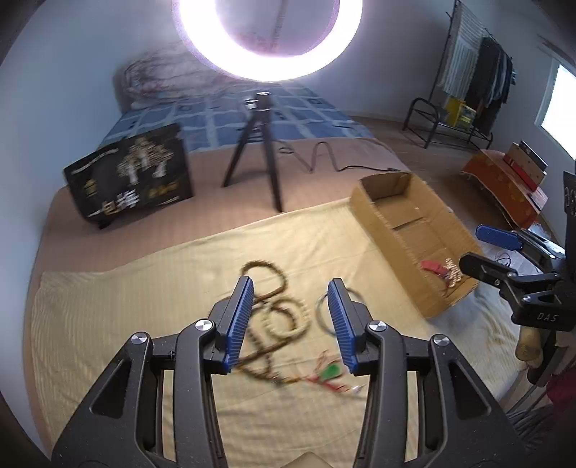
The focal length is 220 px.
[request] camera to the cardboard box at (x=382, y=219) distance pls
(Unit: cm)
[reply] 31.1 centimeters from the camera.
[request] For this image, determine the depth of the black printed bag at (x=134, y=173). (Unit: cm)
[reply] That's 29.8 centimeters.
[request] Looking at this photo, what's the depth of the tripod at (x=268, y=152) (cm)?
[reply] The camera is 34.6 centimeters from the tripod at (x=268, y=152).
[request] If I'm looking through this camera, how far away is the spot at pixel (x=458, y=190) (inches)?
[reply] Close to 47.1 inches.
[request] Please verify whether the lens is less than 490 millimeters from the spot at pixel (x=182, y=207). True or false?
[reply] true
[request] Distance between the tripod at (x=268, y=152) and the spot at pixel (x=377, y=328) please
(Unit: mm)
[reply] That's roughly 323 millimeters.
